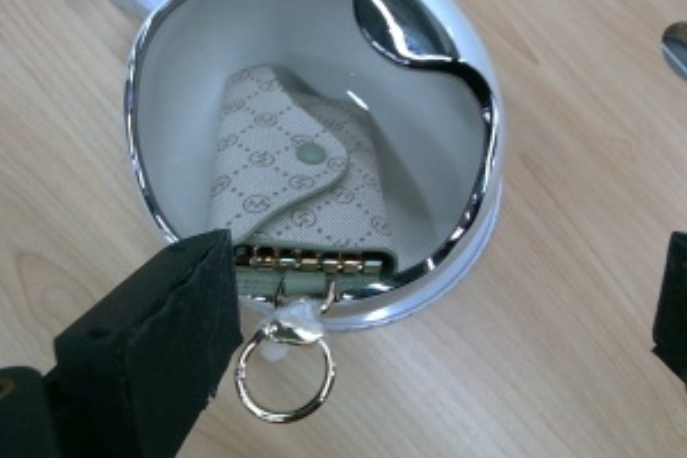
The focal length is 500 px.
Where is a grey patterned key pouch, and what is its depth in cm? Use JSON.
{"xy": [296, 191], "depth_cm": 16.3}
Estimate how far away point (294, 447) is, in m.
0.221
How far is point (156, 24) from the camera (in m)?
0.165
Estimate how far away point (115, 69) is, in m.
0.249
